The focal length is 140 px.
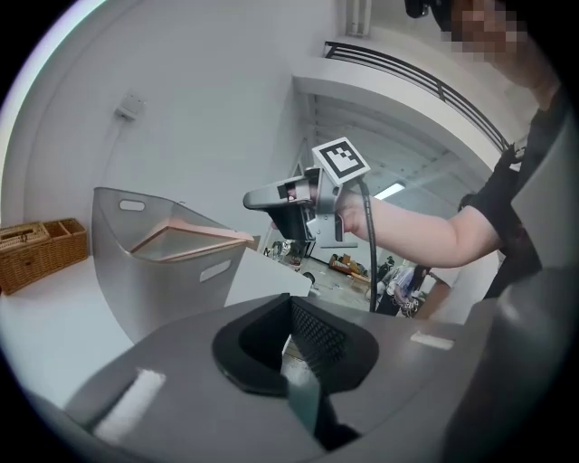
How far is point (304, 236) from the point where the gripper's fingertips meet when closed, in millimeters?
122

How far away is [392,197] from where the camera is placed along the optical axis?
10.048ft

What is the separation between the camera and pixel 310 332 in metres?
0.077

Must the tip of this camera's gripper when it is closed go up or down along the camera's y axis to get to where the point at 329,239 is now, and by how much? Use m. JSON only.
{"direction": "up", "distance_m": 0.040}

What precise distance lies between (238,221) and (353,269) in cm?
526.8

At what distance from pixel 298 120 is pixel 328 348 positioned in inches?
84.63

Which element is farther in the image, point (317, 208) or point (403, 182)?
point (403, 182)

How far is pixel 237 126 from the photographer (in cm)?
74.2

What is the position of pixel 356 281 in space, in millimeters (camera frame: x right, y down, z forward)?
(2512, 1964, 4674)

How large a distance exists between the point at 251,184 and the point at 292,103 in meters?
1.080

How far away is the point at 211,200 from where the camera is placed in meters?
0.815

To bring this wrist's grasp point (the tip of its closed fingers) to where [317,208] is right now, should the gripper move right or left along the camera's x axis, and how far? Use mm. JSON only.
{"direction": "right", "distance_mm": 27}

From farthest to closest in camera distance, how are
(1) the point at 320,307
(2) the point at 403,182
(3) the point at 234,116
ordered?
1. (2) the point at 403,182
2. (3) the point at 234,116
3. (1) the point at 320,307

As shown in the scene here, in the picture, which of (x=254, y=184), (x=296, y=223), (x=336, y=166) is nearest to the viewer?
(x=336, y=166)

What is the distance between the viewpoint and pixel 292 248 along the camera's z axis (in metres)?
4.996

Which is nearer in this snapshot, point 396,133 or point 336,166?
point 336,166

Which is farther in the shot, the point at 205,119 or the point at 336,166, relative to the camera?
the point at 205,119

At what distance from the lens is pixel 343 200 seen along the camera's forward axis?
0.195 metres

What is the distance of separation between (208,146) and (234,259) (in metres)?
0.713

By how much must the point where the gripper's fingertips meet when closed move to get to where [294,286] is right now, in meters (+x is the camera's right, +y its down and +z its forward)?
(0.015, 0.261, 0.616)

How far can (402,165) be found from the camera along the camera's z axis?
187.8 cm

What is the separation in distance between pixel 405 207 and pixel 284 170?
3.540m

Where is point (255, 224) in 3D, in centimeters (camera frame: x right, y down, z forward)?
(-43.7, -6.4, 168.2)

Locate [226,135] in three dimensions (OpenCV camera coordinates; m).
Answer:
(-0.393, -0.586, 0.698)

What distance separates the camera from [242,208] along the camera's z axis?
1243 mm

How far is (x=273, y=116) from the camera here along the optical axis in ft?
3.444

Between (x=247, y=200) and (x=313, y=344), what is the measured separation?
0.630 ft
